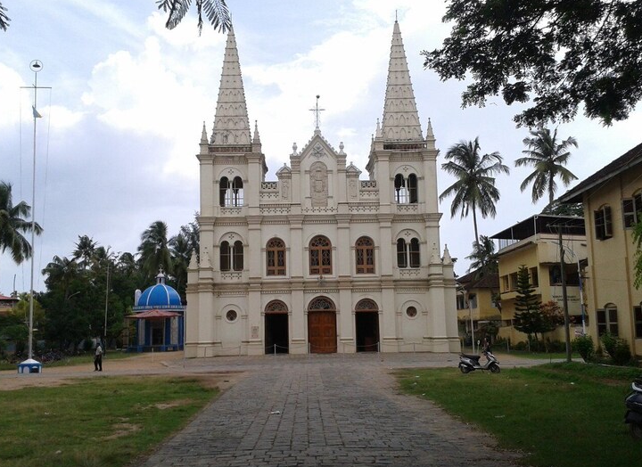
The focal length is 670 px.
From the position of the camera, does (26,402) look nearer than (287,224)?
Yes

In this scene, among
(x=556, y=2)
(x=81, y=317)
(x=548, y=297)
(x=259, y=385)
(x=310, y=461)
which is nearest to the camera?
(x=556, y=2)

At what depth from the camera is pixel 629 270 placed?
21053 mm

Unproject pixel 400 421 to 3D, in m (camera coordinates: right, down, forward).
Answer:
(1.42, 3.35, 11.97)

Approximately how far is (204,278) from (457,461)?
31.6 metres

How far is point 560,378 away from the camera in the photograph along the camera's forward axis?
18.6 m

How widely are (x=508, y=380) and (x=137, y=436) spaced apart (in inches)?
457

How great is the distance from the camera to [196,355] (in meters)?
38.3

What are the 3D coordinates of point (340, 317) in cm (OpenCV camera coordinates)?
(111, 489, 3907)

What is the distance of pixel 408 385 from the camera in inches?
739

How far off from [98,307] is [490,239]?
30.1 meters

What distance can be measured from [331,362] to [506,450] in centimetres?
2233

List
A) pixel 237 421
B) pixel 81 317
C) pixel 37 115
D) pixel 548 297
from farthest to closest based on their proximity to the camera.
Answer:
pixel 81 317
pixel 548 297
pixel 37 115
pixel 237 421

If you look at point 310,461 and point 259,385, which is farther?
point 259,385

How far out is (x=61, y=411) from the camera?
550 inches

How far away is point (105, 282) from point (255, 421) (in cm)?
4664

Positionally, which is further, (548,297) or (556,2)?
(548,297)

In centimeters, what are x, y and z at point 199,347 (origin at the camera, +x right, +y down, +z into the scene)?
(-694, 648, 3834)

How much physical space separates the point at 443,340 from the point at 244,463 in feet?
102

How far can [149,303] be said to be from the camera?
167 ft

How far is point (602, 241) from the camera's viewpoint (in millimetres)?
22957

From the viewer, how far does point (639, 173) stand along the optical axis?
2030cm

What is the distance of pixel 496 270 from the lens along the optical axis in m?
54.8
